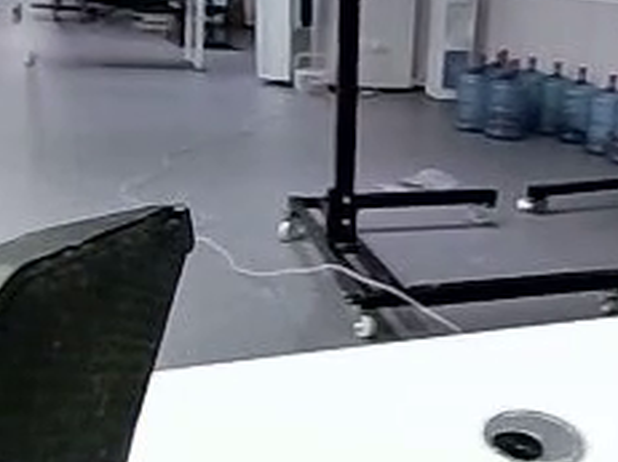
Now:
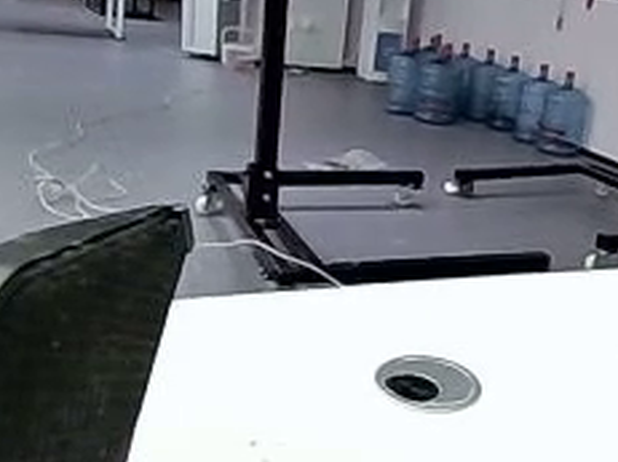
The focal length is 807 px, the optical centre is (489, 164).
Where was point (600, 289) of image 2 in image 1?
out of view
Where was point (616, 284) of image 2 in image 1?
out of view
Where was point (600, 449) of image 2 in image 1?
out of view
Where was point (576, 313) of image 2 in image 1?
out of view
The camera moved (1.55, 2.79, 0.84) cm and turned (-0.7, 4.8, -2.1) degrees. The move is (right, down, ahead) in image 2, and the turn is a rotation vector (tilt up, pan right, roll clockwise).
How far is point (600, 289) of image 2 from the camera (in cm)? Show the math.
In image 1: out of view, so can't triangulate
Depth ≈ 62.2 cm
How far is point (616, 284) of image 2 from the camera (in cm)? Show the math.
In image 1: out of view, so can't triangulate
Depth ≈ 63.3 cm
